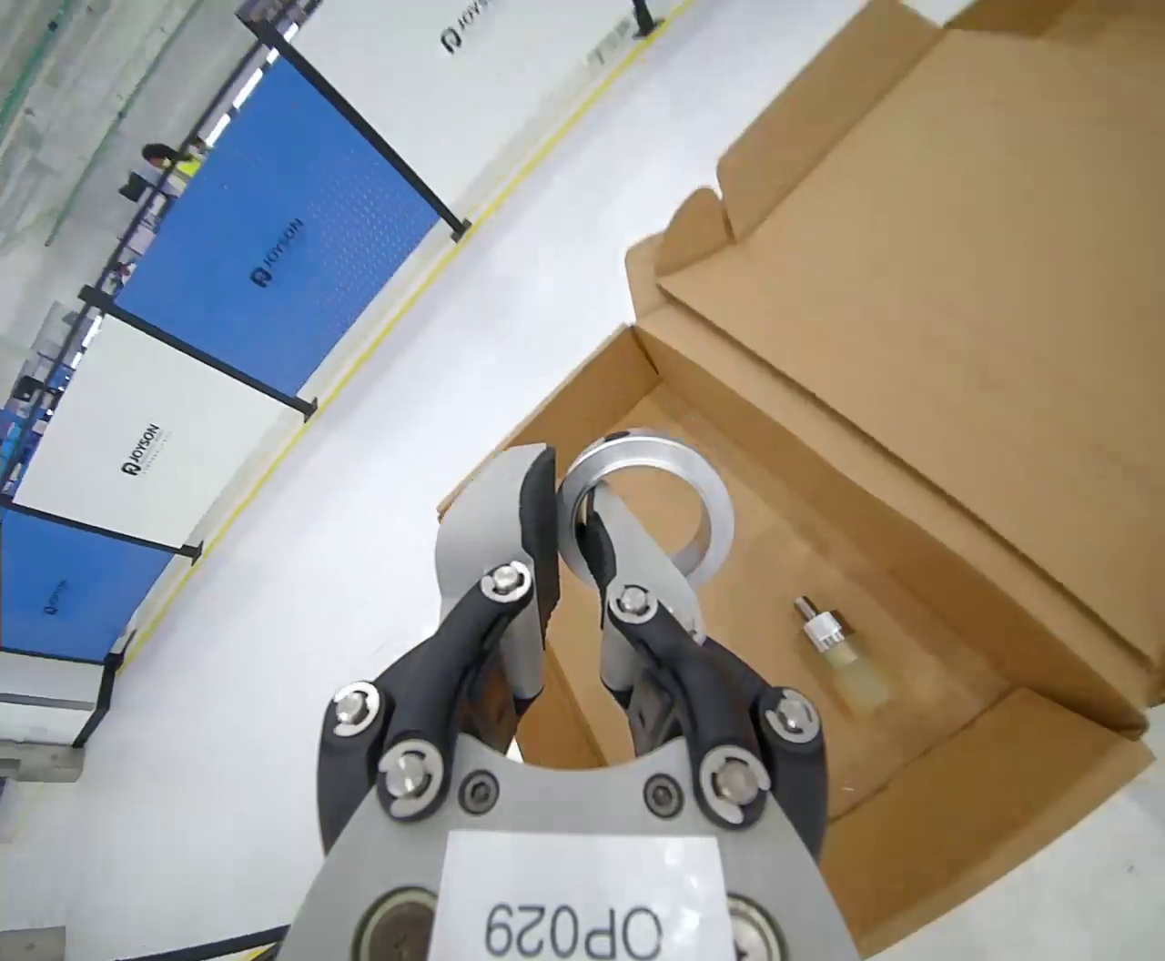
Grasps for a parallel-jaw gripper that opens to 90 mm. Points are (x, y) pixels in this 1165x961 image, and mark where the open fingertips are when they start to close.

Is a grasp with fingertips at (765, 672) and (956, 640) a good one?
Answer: No

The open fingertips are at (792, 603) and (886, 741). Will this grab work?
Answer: Yes

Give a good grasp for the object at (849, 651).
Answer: [[806, 677], [890, 646]]

